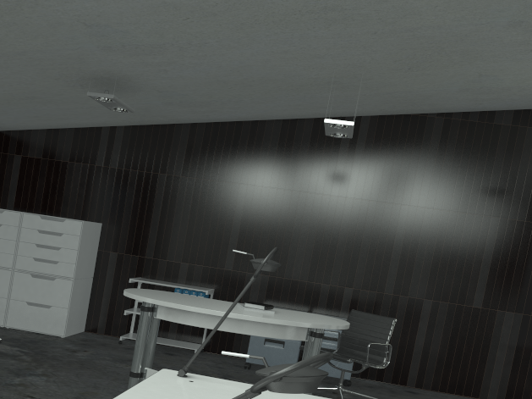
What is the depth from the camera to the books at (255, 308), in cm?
521.9
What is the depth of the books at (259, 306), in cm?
517.4
